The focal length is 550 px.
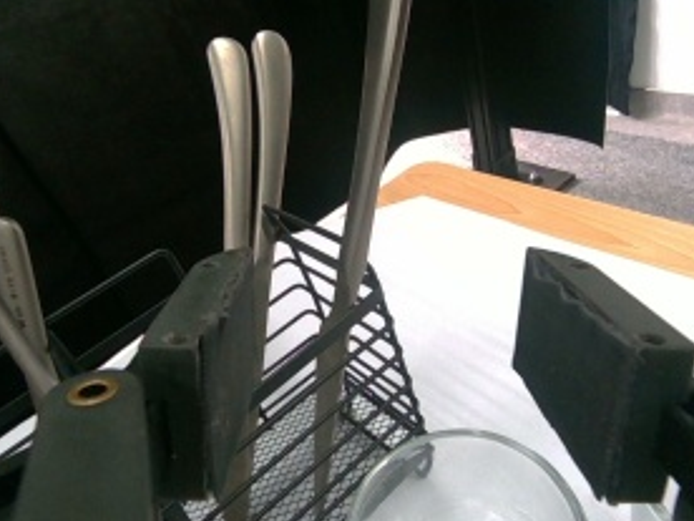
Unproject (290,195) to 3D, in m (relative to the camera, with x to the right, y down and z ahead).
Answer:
(-0.135, -0.156, 1.308)

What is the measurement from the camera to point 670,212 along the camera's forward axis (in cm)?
132.0

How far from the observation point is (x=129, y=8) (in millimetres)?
958

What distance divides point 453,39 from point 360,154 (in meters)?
1.32

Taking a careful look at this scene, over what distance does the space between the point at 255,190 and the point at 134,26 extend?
2.922ft

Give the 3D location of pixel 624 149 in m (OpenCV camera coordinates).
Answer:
(0.802, -0.320, 1.580)

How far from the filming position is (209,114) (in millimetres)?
1110

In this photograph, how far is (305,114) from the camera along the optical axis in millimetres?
1260

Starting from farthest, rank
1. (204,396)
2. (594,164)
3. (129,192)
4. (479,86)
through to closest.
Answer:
(594,164) > (479,86) > (129,192) > (204,396)

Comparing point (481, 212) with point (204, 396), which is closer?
point (204, 396)

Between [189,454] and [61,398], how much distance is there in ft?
0.06

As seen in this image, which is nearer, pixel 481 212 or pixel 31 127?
pixel 481 212

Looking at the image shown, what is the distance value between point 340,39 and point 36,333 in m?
1.21

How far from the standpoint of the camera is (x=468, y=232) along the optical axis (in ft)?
1.38

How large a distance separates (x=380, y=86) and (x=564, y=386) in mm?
107

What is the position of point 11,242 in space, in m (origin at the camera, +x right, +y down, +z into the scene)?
(-0.108, -0.006, 0.174)

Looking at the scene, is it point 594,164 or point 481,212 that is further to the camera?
point 594,164

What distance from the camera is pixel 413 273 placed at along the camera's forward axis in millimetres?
399

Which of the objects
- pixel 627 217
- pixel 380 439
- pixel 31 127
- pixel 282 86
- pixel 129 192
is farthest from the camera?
pixel 129 192

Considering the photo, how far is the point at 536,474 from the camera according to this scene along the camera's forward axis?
153 mm

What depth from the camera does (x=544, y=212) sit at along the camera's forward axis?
44.5 centimetres

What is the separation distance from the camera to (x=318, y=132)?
51.23 inches

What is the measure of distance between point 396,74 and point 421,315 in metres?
0.22
